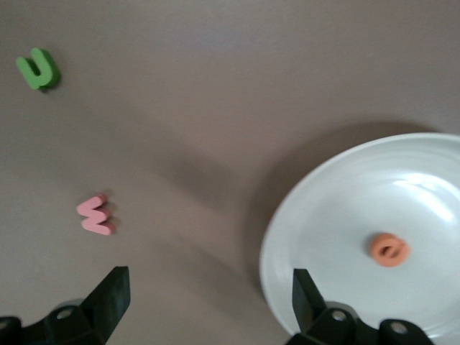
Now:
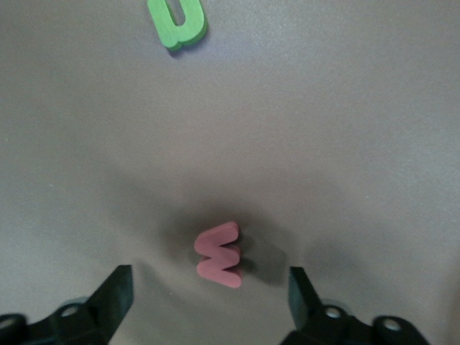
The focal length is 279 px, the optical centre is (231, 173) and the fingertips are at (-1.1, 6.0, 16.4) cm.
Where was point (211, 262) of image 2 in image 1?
[89, 220]
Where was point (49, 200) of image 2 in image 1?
out of view
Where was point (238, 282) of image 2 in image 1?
[108, 231]
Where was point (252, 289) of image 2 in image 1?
[121, 235]
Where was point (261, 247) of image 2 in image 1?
[122, 209]
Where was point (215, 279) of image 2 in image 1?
[94, 230]
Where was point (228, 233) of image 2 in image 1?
[95, 201]
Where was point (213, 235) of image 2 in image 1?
[87, 203]
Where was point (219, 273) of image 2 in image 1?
[95, 226]
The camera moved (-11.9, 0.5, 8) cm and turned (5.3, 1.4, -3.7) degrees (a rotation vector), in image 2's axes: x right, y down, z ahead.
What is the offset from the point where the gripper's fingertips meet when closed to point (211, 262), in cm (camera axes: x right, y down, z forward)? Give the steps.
Match in image 1: (89, 220)
Lens distortion: small
With the camera's turn undone = (89, 220) rotated by (-5.3, -1.4, 3.7) degrees = (74, 238)
Parallax in x = 74 - 211 = -137 px
Pixels from centre = 74 - 231 = -157 px
Depth = (focal length · move right - pixels from centre · move ahead) / parallax = (279 · (-11.9) - (-157) · 8) / (-137) = (-3320.1 - (-1256)) / (-137) = -2064.1 / (-137) = 15.1 cm
Right of the camera = (x - centre x) · depth / focal length = (211 - 231) · 15.1 / 279 = -1.1 cm
Down from the camera = (y - centre y) · depth / focal length = (262 - 173) · 15.1 / 279 = 4.8 cm
Offset = (right, down, depth) - fingertips = (-1.1, 4.8, 15.1) - (-1.1, 6.0, 16.4) = (0.0, -1.2, -1.3) cm
Between the fingers? maybe
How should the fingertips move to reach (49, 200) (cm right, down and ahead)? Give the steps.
Match in image 1: out of view, so can't triangulate
Estimated depth ≈ 16.0 cm
Right of the camera ≈ -10.6 cm
Down from the camera ≈ 1.5 cm
Offset = (right, down, depth) - fingertips = (-10.6, 1.5, 16.0) - (-1.1, 6.0, 16.4) = (-9.5, -4.5, -0.4) cm
Between the fingers? no
